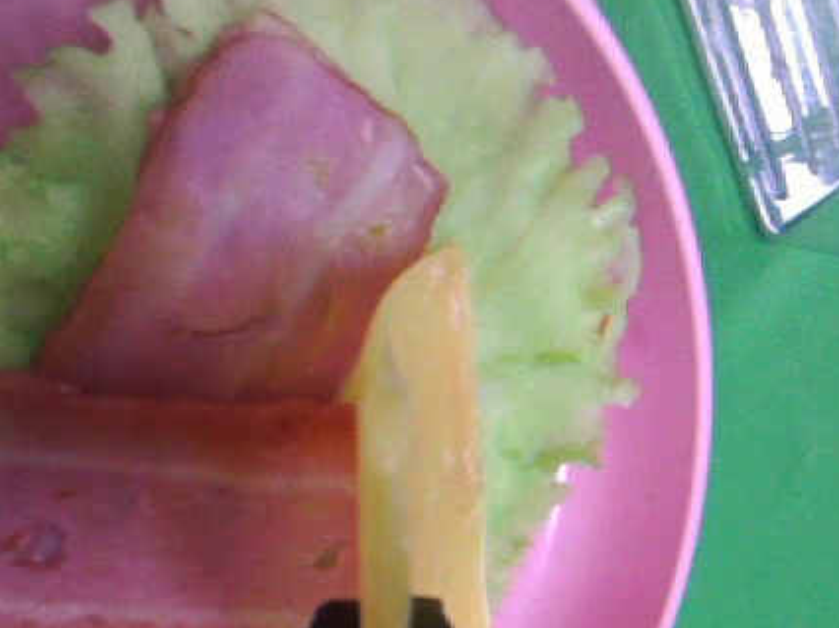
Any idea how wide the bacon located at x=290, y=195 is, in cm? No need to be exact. 4 cm
